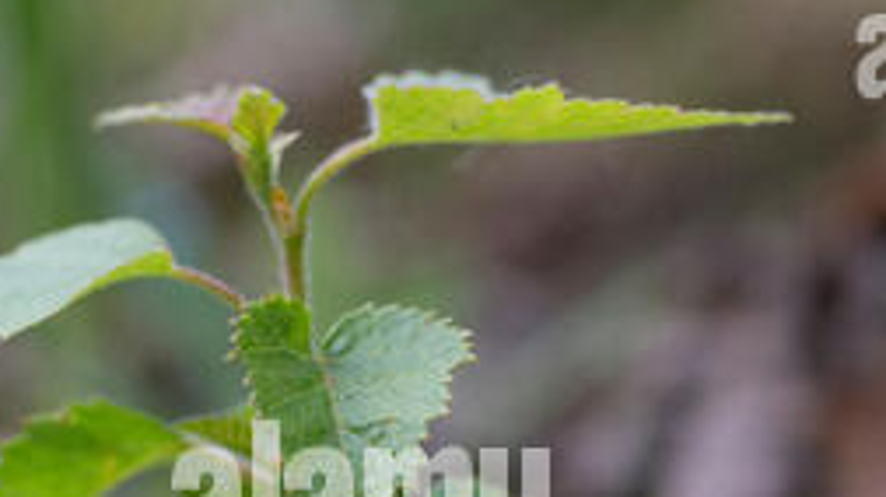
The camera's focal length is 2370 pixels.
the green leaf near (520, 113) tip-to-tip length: 4 cm
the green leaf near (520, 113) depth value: 22 cm
